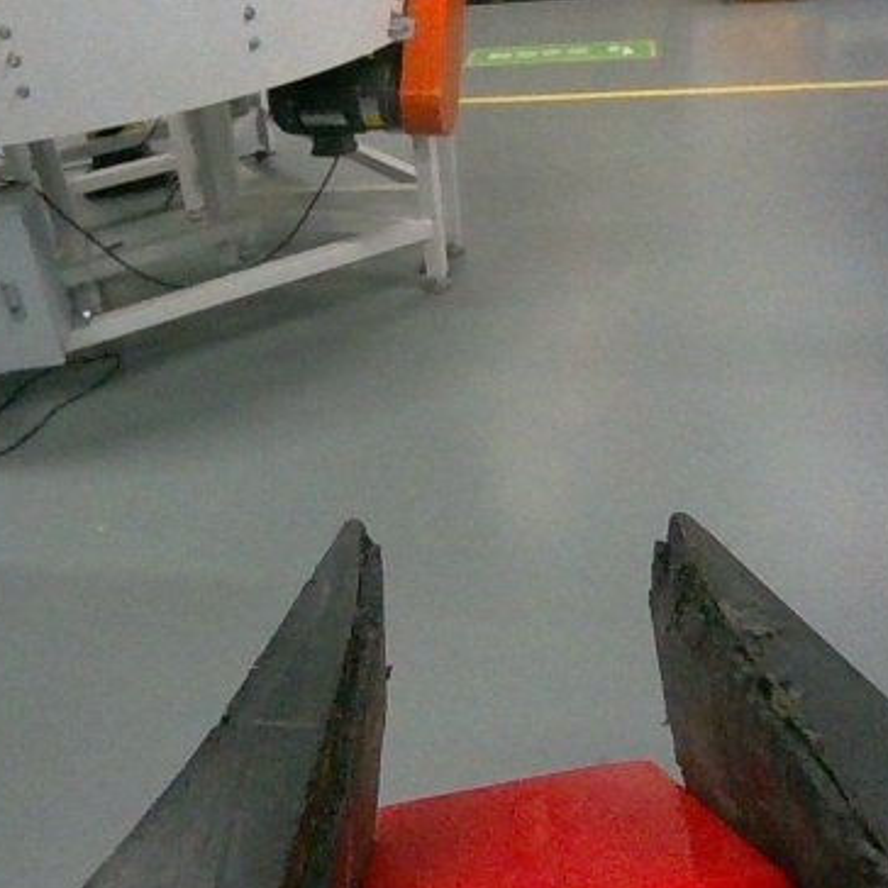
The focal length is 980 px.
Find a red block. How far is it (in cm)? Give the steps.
Position in the image: (576, 874)
Endpoints: (372, 867), (777, 867)
Size in the image = 777 − 372 = 405 px
Actual size ≈ 3.1 cm
Depth = focal length × actual size / size in the image = 980 × 3.1 / 405 = 7.5 cm
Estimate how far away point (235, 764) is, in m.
0.067
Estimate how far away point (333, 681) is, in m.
0.074
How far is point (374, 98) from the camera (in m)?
1.980
